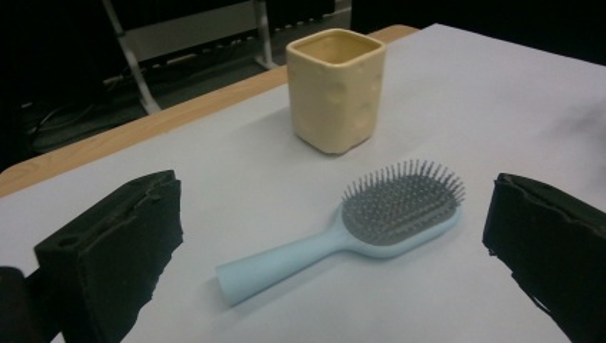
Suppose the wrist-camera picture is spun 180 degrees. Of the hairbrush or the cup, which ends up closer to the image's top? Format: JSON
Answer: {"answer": "the hairbrush"}
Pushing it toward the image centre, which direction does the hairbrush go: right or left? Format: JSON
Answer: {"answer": "left"}
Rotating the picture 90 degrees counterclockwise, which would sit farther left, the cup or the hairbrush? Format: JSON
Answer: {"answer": "the cup"}
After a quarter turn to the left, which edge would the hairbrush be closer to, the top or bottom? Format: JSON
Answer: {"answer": "top"}
